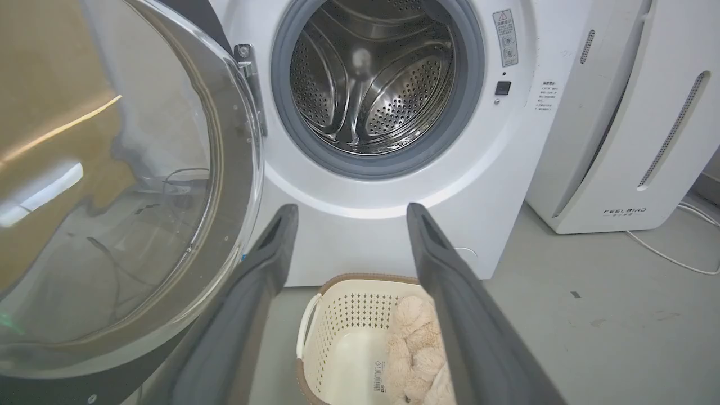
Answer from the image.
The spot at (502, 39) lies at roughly 16.1 inches from the camera.
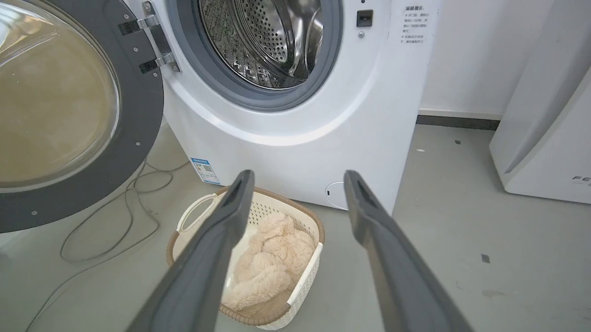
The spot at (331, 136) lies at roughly 18.5 inches from the camera.
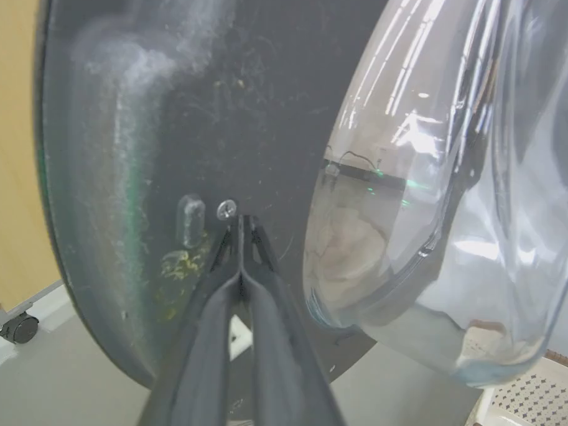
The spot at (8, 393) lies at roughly 22.1 inches from the camera.
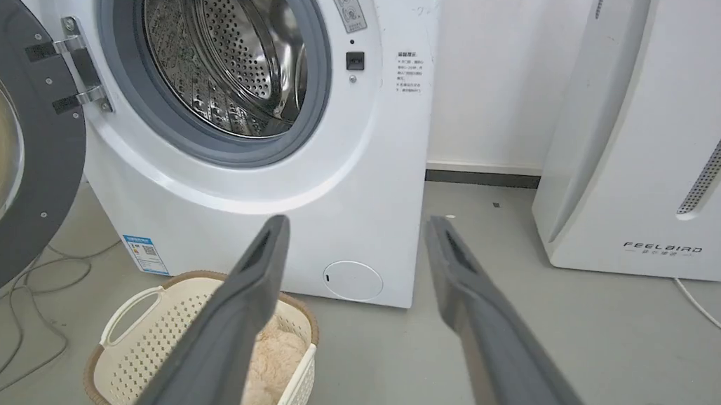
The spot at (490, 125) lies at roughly 36.9 inches from the camera.
